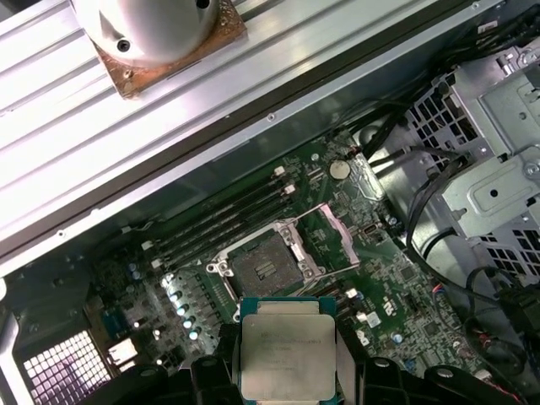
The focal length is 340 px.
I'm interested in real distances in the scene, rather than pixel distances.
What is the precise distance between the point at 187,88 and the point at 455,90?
0.26m

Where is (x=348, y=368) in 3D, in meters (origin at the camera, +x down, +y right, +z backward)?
(0.061, 0.030, -0.125)

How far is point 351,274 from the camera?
33.2 cm

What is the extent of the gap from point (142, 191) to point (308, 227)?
0.608ft

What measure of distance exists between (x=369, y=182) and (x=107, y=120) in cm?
29.0

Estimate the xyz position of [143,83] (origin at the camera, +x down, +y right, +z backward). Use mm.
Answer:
(-133, -135, -362)

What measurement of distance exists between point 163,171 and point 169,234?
0.16 metres

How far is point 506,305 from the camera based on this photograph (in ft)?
0.90

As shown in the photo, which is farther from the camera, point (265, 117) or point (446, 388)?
point (265, 117)

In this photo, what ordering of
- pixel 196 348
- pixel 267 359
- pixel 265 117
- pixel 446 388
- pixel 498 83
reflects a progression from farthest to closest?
pixel 196 348, pixel 498 83, pixel 265 117, pixel 267 359, pixel 446 388

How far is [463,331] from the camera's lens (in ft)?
1.05

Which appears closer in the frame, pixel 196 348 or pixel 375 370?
pixel 375 370

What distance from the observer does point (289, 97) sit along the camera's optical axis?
0.19 m

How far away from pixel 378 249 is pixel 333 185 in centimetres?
7.8

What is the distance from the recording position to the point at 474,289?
0.34m

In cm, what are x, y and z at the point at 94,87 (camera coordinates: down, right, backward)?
(-13.2, -19.3, -36.8)

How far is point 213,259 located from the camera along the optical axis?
1.094 feet

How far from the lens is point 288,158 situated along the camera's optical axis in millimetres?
340

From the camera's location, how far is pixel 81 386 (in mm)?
258

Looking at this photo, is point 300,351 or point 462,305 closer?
point 300,351

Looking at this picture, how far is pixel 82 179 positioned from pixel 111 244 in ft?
0.32

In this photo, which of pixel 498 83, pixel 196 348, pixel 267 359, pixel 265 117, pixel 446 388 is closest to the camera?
pixel 446 388

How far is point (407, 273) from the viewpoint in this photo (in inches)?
13.02
